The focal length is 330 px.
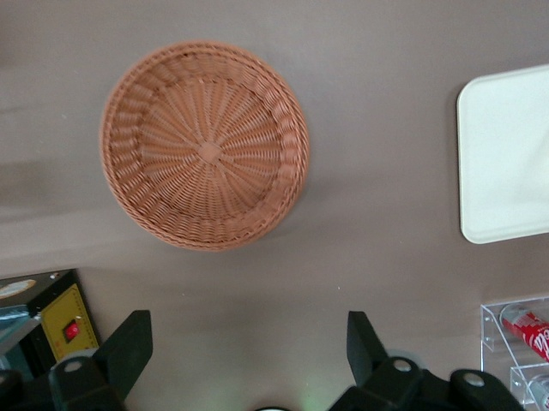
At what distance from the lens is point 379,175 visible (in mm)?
535

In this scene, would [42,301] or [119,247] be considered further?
[119,247]

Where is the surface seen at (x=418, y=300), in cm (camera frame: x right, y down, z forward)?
(25.5, 16.5, 59.8)

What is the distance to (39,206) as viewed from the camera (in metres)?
0.544

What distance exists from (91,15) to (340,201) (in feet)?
1.507

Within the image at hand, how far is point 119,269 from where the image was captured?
57.6cm

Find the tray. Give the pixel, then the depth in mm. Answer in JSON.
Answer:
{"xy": [505, 163], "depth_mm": 530}

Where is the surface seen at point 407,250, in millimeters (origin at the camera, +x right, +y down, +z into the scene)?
(224, 70, 571)

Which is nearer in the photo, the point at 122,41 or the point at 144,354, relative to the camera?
the point at 144,354

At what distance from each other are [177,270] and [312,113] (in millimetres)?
347

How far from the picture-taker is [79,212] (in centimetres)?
54.7

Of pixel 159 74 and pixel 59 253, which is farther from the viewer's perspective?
pixel 59 253

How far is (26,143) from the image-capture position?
0.517 m

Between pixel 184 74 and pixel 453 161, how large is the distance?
1.427 feet

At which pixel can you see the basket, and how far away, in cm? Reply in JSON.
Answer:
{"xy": [203, 145], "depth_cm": 51.1}

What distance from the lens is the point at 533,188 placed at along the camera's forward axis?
1.776 feet

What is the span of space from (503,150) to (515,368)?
1.375ft

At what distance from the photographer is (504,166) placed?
0.531 meters

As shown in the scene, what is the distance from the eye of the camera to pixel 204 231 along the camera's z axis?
1.709 ft
